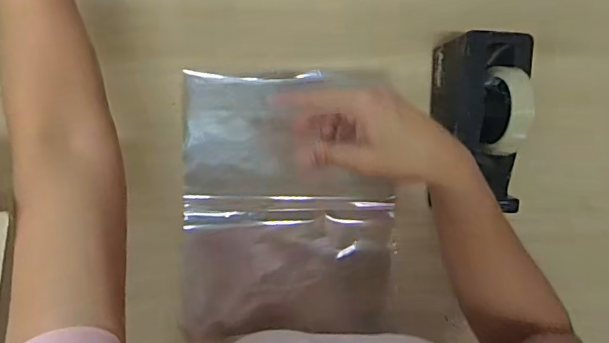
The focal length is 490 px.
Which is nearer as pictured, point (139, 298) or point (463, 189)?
point (463, 189)

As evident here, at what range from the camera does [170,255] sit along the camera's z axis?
2.002 feet

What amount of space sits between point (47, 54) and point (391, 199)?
414mm

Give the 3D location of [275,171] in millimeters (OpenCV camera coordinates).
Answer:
(-36, 0, 603)

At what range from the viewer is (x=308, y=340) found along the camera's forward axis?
0.325 metres

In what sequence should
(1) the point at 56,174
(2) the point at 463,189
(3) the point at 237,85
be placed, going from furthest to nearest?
(3) the point at 237,85, (2) the point at 463,189, (1) the point at 56,174

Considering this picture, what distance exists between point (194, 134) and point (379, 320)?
1.064 ft

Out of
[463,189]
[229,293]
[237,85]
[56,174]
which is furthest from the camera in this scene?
[229,293]

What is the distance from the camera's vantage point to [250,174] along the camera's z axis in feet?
1.952

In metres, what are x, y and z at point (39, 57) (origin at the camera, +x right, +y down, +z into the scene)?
(-0.189, -0.081, 0.336)

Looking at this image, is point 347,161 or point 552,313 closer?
point 347,161

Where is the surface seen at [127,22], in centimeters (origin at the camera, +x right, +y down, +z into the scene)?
(-21.6, -18.2, 57.8)

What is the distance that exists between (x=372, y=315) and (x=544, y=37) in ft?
2.095

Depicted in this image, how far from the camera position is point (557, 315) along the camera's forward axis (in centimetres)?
43.8

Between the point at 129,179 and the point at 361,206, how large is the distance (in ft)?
0.956

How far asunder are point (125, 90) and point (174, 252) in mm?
211

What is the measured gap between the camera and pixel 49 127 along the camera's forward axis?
1.086 ft

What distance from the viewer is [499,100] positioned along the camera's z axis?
0.533m

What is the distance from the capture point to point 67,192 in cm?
30.1

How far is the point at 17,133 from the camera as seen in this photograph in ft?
1.067

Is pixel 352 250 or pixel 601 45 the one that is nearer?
pixel 352 250

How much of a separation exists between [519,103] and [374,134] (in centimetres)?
23.0

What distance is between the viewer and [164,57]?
2.000 feet
